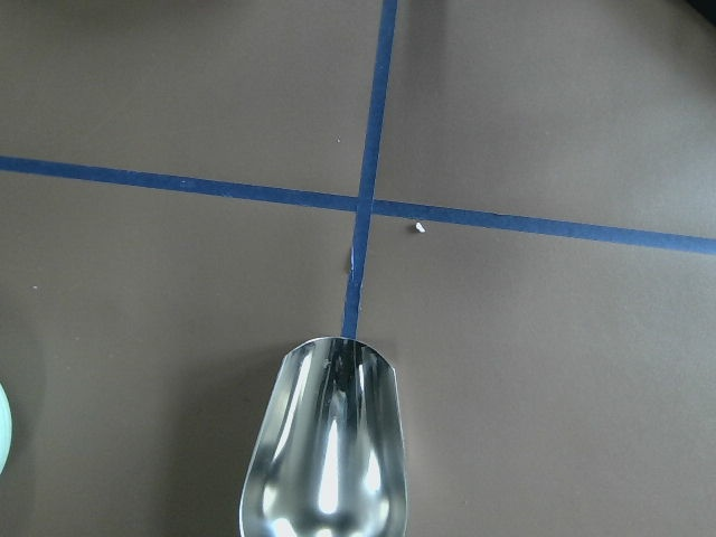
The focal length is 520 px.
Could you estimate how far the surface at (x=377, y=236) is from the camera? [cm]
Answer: It's about 34.7 centimeters away.
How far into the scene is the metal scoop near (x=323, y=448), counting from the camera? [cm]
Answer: 32.1 centimeters.
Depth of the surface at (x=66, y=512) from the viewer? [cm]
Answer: 34.2 centimeters from the camera.
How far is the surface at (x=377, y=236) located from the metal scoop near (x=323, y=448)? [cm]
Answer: I'd say 14.0 centimeters.
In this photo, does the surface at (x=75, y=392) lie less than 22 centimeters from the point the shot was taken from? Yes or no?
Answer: no
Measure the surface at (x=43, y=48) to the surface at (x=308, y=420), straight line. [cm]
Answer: It comes to 31.3 centimeters.
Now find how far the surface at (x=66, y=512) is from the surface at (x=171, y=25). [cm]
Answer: That's roughly 33.8 centimeters.
